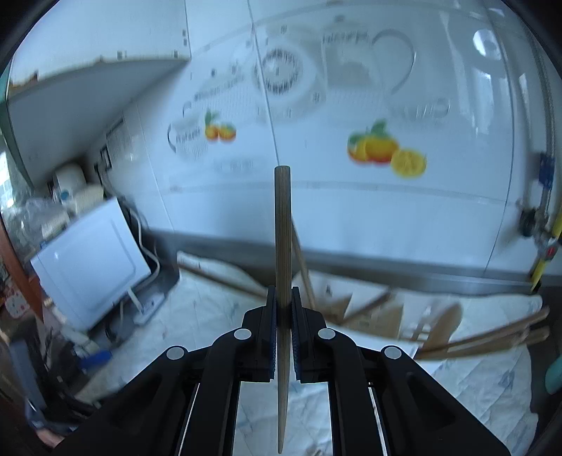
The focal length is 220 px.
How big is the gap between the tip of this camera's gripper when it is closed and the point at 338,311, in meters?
0.13

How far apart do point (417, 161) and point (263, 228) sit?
0.864 feet

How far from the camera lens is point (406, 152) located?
0.687 feet

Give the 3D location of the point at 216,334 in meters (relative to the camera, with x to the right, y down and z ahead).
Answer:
(-0.116, 0.176, 0.356)

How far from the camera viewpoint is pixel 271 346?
7.5 centimetres

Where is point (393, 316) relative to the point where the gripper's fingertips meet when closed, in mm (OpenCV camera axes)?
(125, 51, 78)

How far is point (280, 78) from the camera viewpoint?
22.3 centimetres

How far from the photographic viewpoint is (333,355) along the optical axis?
68mm

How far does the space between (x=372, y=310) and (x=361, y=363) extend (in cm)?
18.5

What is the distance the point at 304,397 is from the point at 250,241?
0.28 m

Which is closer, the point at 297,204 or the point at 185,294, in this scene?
the point at 297,204

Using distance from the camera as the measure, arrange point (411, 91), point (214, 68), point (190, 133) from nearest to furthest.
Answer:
1. point (411, 91)
2. point (214, 68)
3. point (190, 133)

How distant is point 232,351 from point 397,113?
26.6 cm

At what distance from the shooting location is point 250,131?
284 mm

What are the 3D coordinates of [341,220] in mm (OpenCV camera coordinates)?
(88, -25, 299)

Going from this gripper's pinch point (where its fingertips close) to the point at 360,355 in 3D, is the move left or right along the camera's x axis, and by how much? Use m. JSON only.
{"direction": "right", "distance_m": 0.029}

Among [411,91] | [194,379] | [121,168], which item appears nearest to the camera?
[194,379]

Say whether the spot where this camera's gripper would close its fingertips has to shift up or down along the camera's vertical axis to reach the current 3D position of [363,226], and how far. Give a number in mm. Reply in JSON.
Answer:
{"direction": "up", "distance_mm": 54}

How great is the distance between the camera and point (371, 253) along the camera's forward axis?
30.3cm

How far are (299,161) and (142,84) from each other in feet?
1.15

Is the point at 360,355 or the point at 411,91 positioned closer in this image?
the point at 360,355

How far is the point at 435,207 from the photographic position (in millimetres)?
223

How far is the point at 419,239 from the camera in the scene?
25.6 centimetres

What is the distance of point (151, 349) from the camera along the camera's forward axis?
0.33m

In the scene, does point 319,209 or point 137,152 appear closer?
point 319,209

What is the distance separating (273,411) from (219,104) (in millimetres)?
453

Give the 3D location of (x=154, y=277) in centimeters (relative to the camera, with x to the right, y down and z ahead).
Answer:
(-37.3, 11.6, 55.9)
